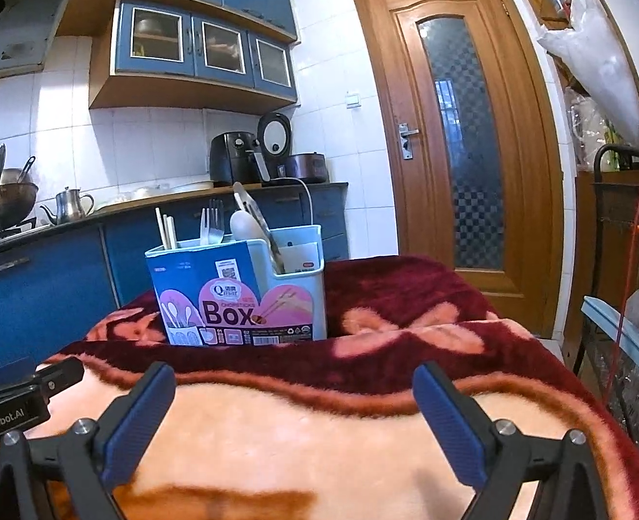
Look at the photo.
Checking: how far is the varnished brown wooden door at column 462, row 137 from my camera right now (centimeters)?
Approximately 120.6 cm

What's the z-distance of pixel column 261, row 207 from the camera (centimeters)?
Approximately 108.8 cm

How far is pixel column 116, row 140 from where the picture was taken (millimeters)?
Approximately 1013 mm

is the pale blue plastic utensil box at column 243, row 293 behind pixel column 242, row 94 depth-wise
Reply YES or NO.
NO

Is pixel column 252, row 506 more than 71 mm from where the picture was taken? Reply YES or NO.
YES

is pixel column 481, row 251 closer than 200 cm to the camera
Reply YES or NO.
YES

